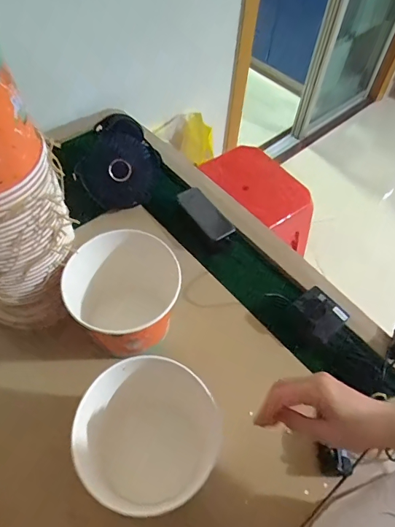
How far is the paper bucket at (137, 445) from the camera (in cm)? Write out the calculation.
Opposite edges: (146, 354), (146, 517)
Actual size parallel to the image plane ≈ 20.6 cm
Size in the image = 517 - 354 = 163 px
Focal length ≈ 410 px
Distance = focal length · actual size / size in the image = 410 · 20.6 / 163 = 51.8 cm
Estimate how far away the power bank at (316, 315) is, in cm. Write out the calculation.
Opposite edges: (296, 299), (336, 334)
Actual size parallel to the image plane ≈ 8.7 cm
Size in the image = √((336 - 296)² + (334 - 299)²) = 53 px
Distance = focal length · actual size / size in the image = 410 · 8.7 / 53 = 67.3 cm
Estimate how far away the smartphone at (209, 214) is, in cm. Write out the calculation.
Opposite edges: (183, 191), (226, 237)
Actual size parallel to the image plane ≈ 12.1 cm
Size in the image = √((226 - 183)² + (237 - 191)²) = 63 px
Distance = focal length · actual size / size in the image = 410 · 12.1 / 63 = 78.7 cm
